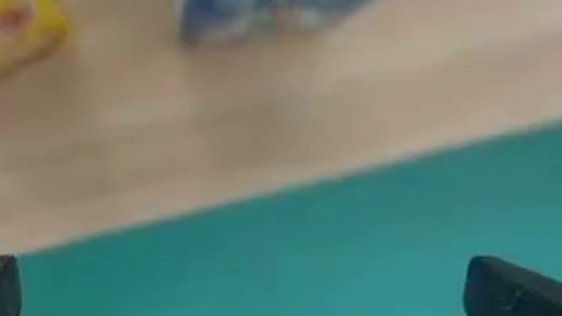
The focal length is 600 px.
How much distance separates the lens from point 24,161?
0.878 ft

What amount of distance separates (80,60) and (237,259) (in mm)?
139

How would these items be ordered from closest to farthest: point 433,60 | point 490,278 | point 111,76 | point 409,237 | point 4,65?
point 490,278 < point 4,65 < point 111,76 < point 433,60 < point 409,237

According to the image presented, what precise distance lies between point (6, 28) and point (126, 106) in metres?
0.085

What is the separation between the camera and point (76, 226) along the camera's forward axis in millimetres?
274

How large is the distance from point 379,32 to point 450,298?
162 mm

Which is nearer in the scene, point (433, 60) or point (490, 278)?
point (490, 278)

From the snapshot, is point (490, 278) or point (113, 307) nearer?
point (490, 278)

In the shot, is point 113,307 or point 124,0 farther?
point 113,307

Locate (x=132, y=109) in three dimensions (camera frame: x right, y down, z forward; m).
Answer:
(-0.071, -0.023, 0.278)

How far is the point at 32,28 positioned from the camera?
21.6cm

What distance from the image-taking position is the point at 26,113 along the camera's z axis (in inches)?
10.52

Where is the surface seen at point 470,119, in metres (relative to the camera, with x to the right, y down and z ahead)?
(0.092, -0.019, 0.315)

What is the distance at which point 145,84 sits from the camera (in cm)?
27.9

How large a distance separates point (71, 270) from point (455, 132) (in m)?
0.214

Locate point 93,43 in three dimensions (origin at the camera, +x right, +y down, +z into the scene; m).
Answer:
(-0.088, -0.054, 0.273)

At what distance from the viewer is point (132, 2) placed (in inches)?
10.89

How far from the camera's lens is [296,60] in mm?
295

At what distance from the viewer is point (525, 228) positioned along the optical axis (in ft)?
1.213

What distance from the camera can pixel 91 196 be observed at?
275 mm

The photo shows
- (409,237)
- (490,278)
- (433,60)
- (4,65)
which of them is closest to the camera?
(490,278)

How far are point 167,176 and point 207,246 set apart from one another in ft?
0.214

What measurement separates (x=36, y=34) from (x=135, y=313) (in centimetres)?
16.7
